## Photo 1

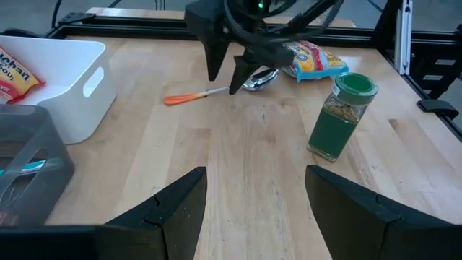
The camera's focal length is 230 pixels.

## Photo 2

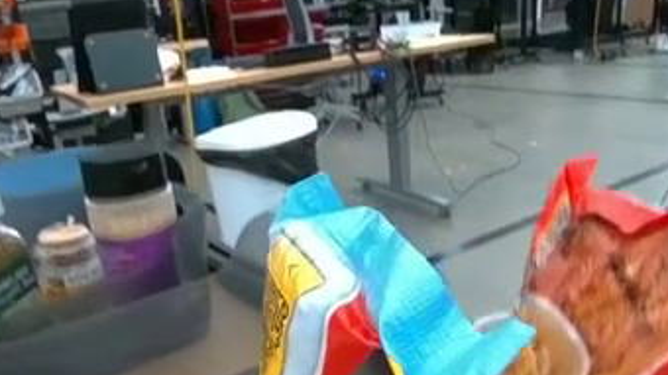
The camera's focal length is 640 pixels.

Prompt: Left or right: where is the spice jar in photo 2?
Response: left

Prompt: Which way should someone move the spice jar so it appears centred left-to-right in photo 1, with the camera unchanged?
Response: left

